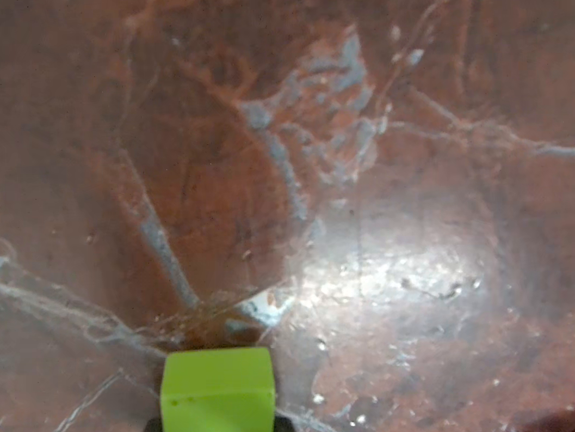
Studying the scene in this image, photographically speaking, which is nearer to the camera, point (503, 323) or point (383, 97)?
point (383, 97)

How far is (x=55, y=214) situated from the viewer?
0.225 ft

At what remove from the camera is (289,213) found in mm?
79

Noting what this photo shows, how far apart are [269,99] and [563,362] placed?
0.105 m

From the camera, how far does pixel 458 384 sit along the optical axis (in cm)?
10.9

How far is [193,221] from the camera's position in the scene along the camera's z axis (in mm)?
75

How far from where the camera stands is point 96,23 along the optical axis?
5.9cm

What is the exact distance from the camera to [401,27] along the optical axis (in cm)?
7.0

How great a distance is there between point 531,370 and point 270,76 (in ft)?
0.336

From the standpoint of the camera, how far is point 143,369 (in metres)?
0.087

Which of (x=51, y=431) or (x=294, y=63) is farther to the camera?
(x=51, y=431)

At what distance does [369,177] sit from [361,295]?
27mm

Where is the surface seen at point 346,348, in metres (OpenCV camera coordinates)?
(0.014, 0.032, 0.097)

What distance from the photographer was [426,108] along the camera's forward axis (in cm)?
7.7

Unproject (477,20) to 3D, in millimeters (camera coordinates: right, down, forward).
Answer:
(32, -32, 73)

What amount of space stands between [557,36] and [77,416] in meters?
0.132

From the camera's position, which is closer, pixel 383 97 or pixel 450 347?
pixel 383 97

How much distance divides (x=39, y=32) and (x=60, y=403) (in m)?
0.083

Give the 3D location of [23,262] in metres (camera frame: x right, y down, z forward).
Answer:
(-0.058, 0.009, 0.071)

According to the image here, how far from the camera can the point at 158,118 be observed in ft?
0.218

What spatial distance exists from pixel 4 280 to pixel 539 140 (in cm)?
11.6
